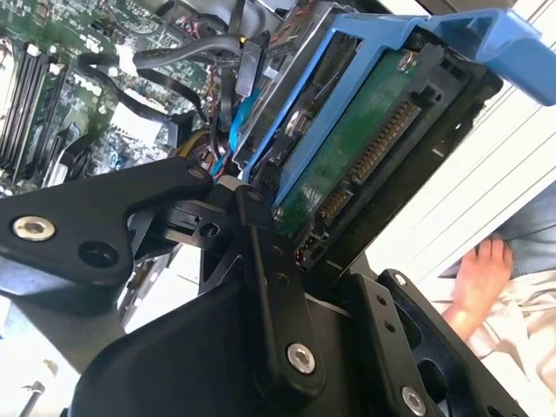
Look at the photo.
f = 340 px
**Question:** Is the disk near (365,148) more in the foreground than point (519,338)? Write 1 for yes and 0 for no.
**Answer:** 1

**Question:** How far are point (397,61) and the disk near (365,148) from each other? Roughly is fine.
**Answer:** 3 cm

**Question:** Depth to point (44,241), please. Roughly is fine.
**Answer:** 6 cm

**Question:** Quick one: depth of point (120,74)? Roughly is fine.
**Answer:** 32 cm

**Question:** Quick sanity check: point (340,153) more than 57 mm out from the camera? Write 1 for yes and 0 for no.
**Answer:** 1

